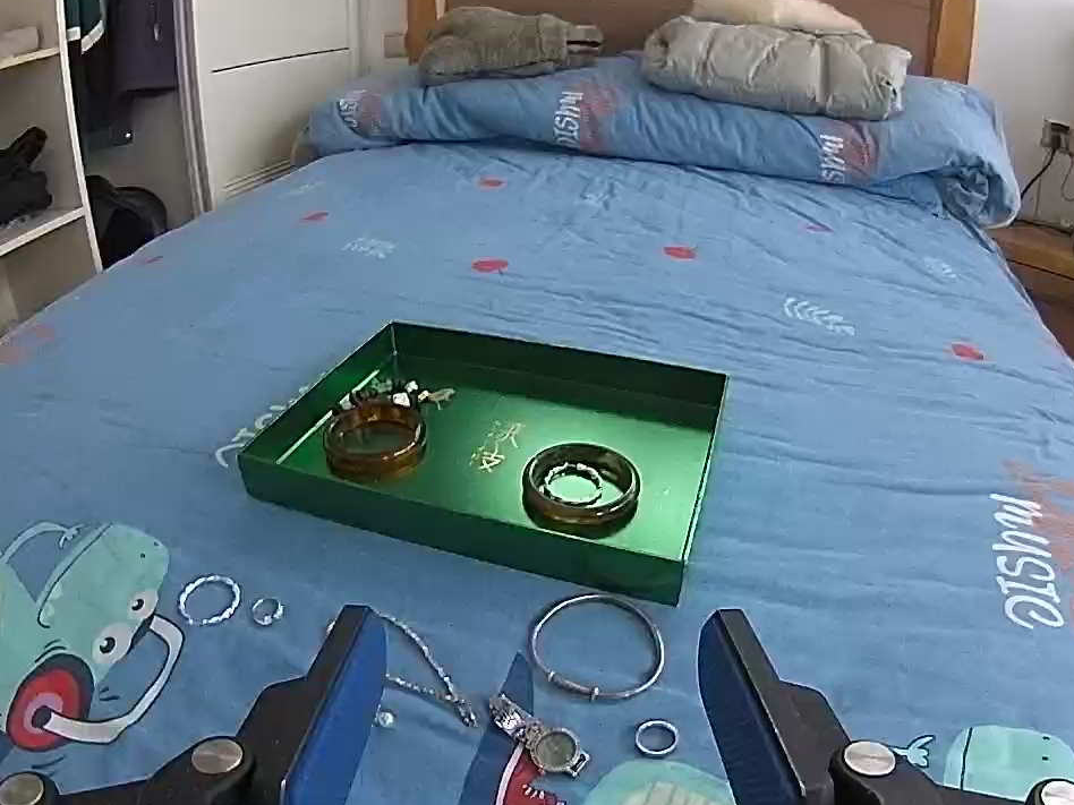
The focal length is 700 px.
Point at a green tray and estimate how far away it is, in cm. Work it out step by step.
Location: (522, 400)
Opposite edges: (300, 399), (703, 491)
Size in the image = sqrt((703 - 300)**2 + (491 - 399)**2) = 413 px
Real size ~ 30.5 cm
Distance from the camera = focal length * real size / size in the image = 700 * 30.5 / 413 = 51.7 cm
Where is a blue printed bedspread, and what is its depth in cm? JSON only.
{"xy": [944, 544], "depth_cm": 41.6}
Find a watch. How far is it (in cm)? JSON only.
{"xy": [554, 747], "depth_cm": 30.5}
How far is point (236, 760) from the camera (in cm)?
7.2
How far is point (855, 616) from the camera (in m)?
0.37
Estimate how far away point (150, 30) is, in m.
1.20
